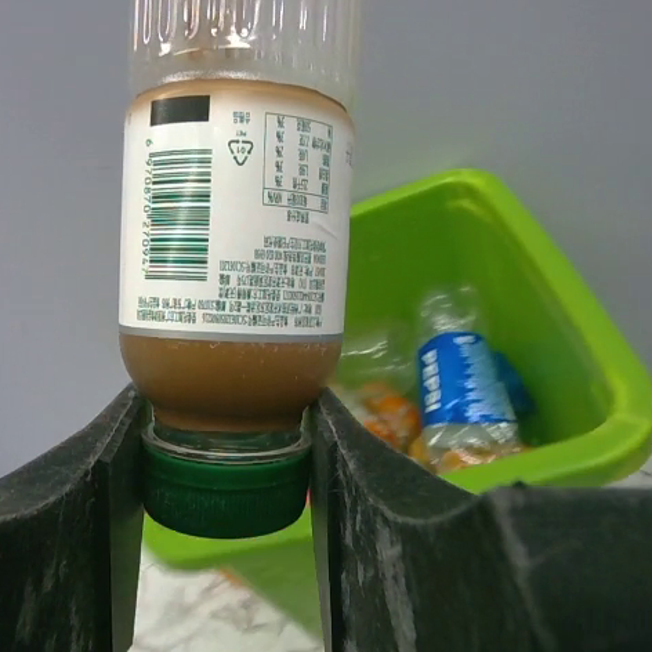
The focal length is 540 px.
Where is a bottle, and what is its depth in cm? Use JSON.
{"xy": [239, 130], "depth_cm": 10.7}
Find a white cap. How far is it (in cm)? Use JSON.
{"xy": [282, 36], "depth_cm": 10.7}
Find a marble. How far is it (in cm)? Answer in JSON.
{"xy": [195, 611], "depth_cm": 68.9}
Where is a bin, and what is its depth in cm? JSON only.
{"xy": [453, 227], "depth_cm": 47.3}
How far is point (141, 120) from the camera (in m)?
0.12
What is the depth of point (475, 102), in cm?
43.0
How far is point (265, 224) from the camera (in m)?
0.11
